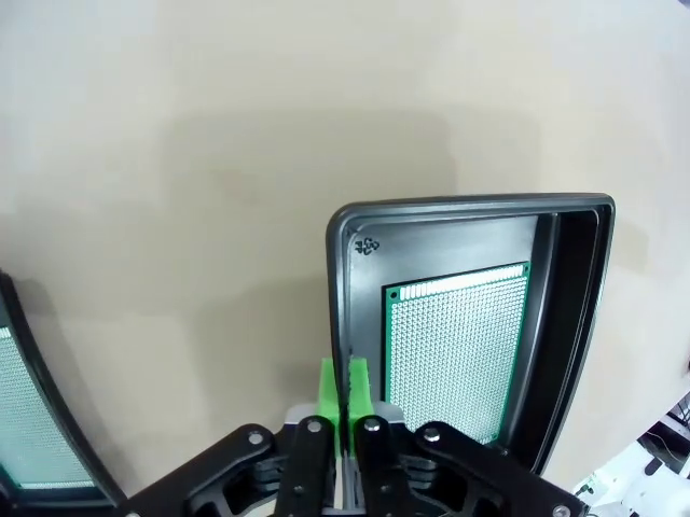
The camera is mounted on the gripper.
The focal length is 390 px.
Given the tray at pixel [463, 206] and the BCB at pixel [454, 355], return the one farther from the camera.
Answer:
The BCB is the more distant one.
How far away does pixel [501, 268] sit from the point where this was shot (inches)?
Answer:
6.4 in.
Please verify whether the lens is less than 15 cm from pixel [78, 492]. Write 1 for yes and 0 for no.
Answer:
0
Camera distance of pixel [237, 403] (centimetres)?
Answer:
About 20.3 cm.
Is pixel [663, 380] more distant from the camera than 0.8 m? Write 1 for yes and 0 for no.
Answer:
0
